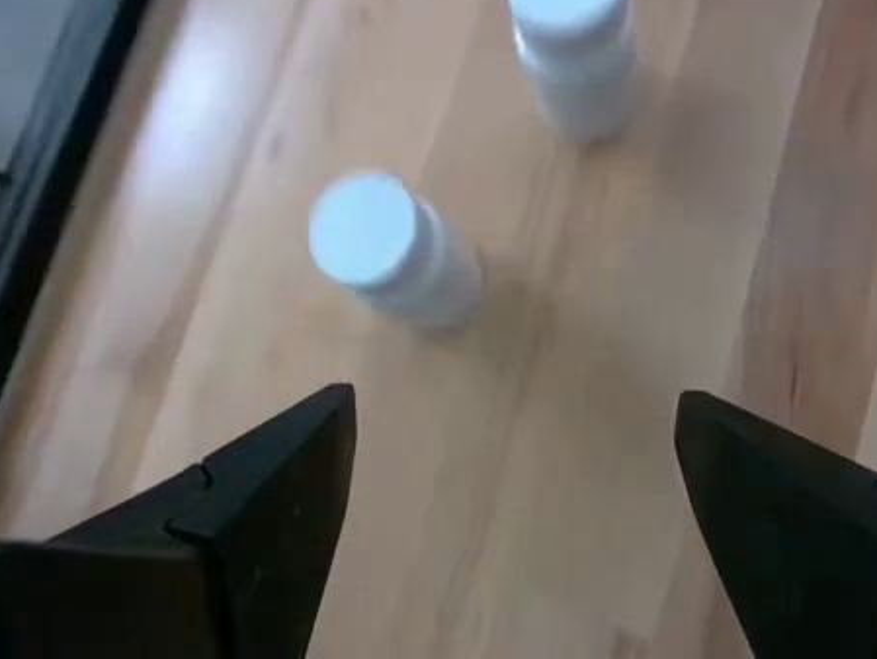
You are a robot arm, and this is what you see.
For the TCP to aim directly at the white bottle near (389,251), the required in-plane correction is 33 mm to the left and 10 mm up.
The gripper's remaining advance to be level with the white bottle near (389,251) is 82 mm.
